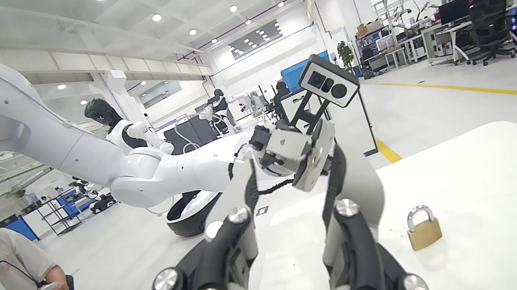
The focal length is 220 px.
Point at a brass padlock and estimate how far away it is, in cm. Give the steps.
Location: (426, 233)
Endpoints: (407, 231), (438, 221)
Size in the image = sqrt((438 - 407)**2 + (231 - 221)**2) = 33 px
Actual size ~ 4.4 cm
Distance = focal length * actual size / size in the image = 220 * 4.4 / 33 = 29.3 cm
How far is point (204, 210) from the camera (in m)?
2.400
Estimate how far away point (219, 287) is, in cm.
6.6
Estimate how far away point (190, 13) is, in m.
5.630
